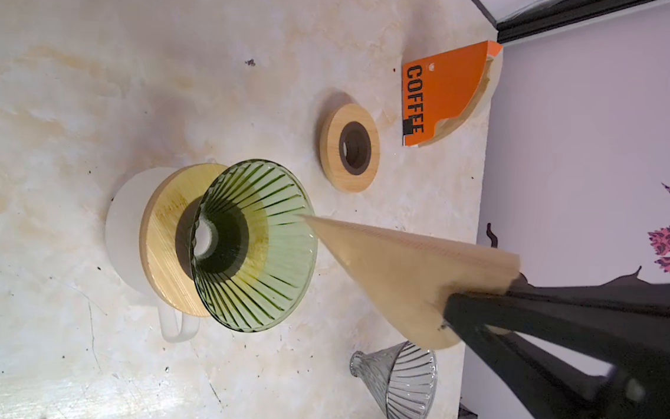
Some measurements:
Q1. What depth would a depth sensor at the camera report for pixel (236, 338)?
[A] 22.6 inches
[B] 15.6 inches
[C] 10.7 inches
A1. [B] 15.6 inches

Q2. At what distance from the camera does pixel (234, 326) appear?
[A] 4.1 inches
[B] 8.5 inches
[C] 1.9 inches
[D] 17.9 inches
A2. [B] 8.5 inches

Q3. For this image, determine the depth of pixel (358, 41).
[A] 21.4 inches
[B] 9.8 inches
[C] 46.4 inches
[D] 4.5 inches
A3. [A] 21.4 inches

